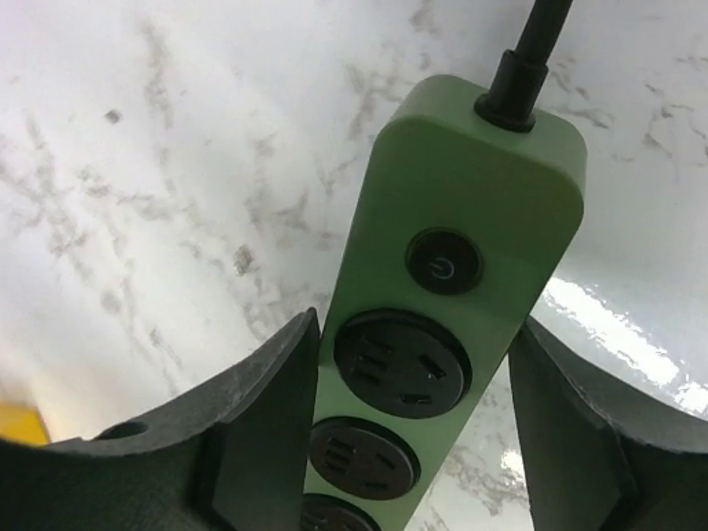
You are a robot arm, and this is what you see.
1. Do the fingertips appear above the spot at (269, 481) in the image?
Yes.
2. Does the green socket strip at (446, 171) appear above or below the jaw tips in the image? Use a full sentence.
In the image, the green socket strip at (446, 171) is above the jaw tips.
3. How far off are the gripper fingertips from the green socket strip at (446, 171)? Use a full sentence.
Distance from the claw tips to the green socket strip is estimated at 0.056 m.
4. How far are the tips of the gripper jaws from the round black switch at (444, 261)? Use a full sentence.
From the end effector fingertips to the round black switch at (444, 261) it is 0.038 m.
